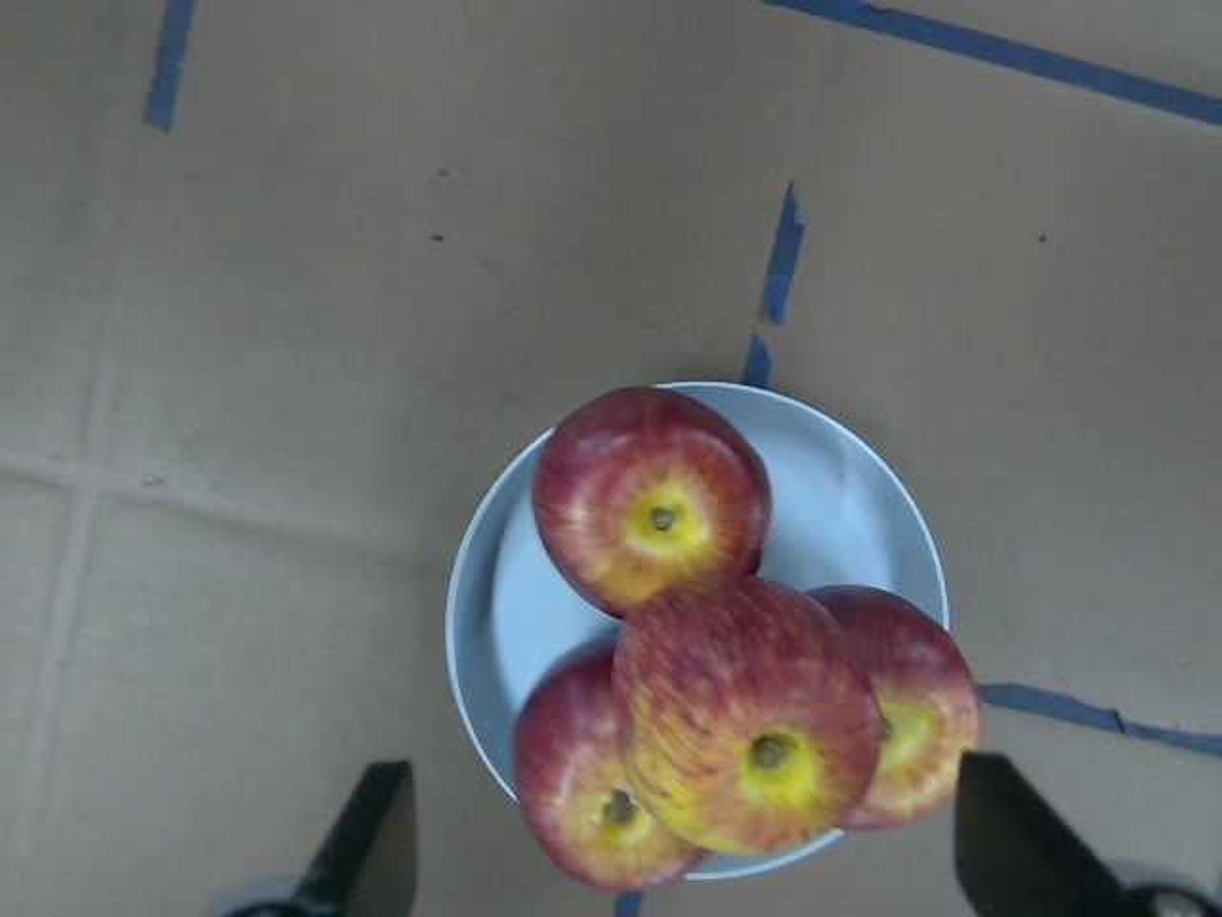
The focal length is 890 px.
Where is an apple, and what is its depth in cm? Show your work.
Location: (755, 717)
Edges: (709, 587), (784, 850)
Apparent span = √((784 − 709)² + (850 − 587)²) = 273 px
Real span ≈ 7.2 cm
Depth = focal length × real span / apparent span = 890 × 7.2 / 273 = 23.5 cm
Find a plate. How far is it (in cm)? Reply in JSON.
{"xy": [841, 501], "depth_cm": 34.0}
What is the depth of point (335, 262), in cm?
34.6
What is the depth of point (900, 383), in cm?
35.9
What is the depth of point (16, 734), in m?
0.353
